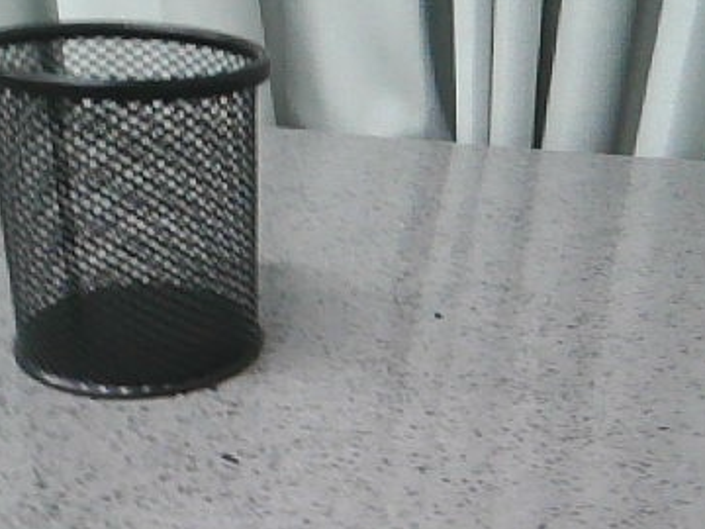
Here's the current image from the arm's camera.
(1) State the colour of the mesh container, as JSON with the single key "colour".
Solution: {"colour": "black"}
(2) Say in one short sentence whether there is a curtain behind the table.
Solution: Yes, a pale curtain hangs behind the table.
(3) How long is the bucket at 126,208 please? Round it. Don't use digits.
Solution: Five inches
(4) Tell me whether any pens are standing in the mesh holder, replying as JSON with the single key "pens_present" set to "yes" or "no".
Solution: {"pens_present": "no"}
